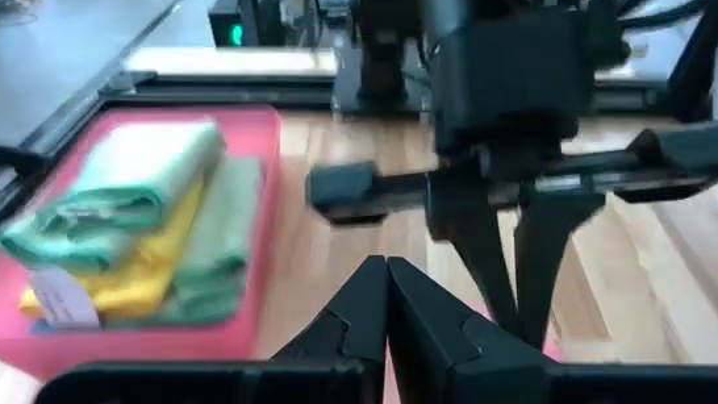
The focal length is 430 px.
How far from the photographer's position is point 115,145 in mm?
373

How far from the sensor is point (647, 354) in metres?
0.301

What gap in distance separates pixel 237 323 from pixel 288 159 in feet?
0.746

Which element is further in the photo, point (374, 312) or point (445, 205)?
point (445, 205)

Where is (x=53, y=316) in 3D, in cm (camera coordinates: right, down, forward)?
(-20.6, 7.7, 28.0)

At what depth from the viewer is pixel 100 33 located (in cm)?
303.8

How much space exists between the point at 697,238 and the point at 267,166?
39.6 cm

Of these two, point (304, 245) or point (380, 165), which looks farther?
point (380, 165)

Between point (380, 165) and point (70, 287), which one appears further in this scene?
point (380, 165)

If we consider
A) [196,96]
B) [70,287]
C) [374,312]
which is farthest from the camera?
[196,96]

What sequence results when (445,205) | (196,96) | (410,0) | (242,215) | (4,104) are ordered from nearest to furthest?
1. (445,205)
2. (242,215)
3. (410,0)
4. (196,96)
5. (4,104)

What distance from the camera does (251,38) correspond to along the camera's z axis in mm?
1726

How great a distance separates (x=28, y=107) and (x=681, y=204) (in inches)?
114.24

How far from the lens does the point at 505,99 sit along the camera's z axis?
0.164 meters

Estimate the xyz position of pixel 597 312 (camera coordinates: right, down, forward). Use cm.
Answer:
(18.3, 8.5, 32.7)

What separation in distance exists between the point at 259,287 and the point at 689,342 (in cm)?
32.3

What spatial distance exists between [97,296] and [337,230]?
0.197m

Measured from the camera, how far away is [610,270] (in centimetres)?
35.5

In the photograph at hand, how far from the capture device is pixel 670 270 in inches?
13.94

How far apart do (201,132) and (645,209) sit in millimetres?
423

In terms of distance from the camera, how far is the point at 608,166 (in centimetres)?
18.6

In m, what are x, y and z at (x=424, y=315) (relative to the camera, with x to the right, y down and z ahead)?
(0.011, 0.019, 0.072)

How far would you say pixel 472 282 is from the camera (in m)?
0.351
